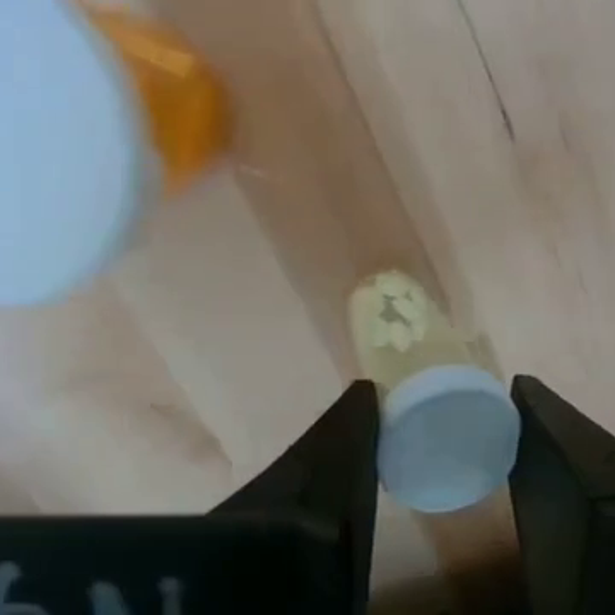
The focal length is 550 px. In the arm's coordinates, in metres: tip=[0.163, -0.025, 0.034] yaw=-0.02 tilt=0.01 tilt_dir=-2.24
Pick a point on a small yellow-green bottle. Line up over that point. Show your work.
Small yellow-green bottle: at (414, 342)
Going straight down, the gripper lands at: (428, 403)
Gap right in the image: about -0.003 m
Gap up in the image: about 0.008 m
Image right, in the arm's axes = (cos(yaw), sin(yaw)) = (cos(-0.02), sin(-0.02)) = (1.000, -0.020)
Image up, in the arm's axes = (-sin(yaw), cos(yaw)) = (0.020, 1.000)
Move = gap right * image right + gap up * image up = -0.003 * (1.000, -0.020) + 0.008 * (0.020, 1.000) = (-0.003, 0.008) m
Target = tip + move = (0.163, -0.025) + (-0.003, 0.008) = (0.160, -0.017) m
Length of the move = sqrt((-0.003)^2 + 0.008^2) = 0.009 m
Lined up to begin with (within 0.02 m)? 0.009 < 0.02, so yes
